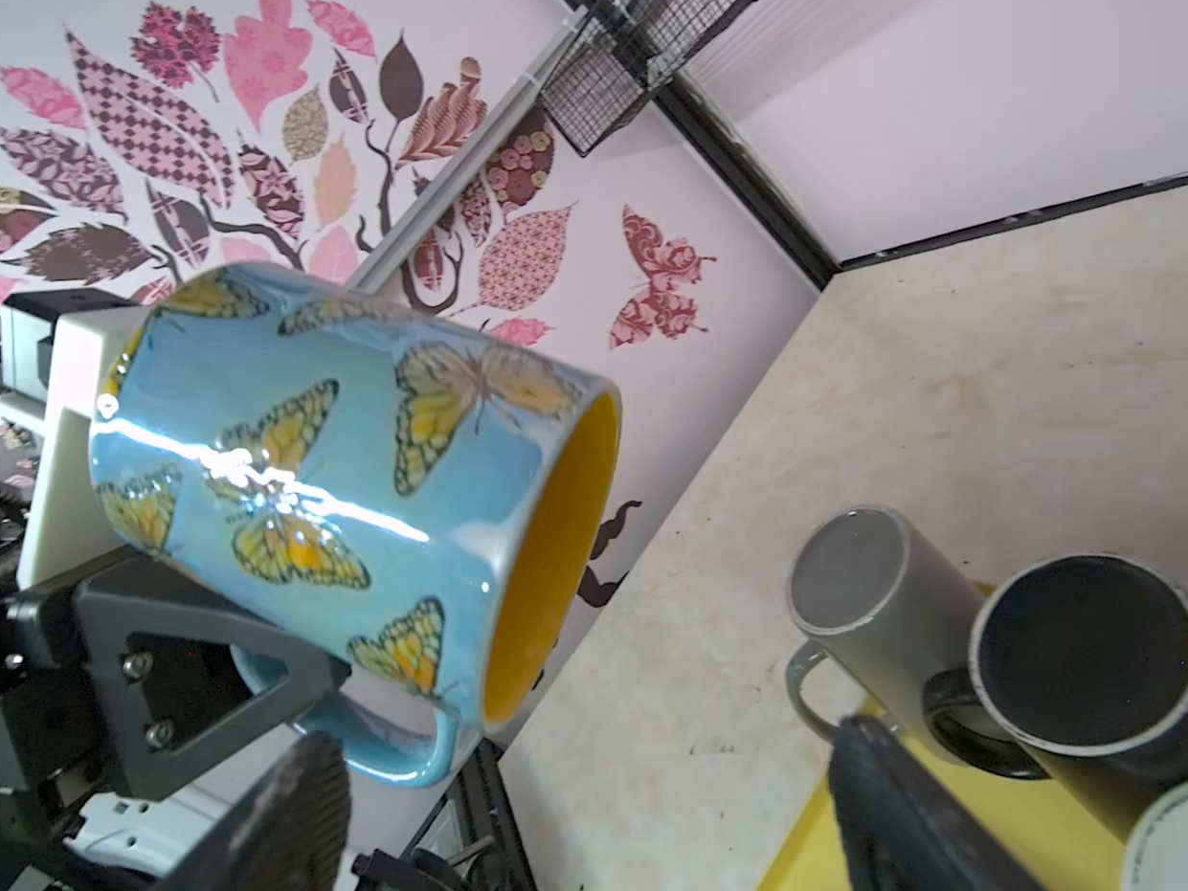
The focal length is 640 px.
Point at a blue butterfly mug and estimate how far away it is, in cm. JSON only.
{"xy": [348, 457], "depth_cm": 13.7}
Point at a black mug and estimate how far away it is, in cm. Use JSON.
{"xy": [1108, 677], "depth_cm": 22.9}
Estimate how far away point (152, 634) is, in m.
0.196
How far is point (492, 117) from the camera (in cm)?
75.9
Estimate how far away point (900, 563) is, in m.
0.308
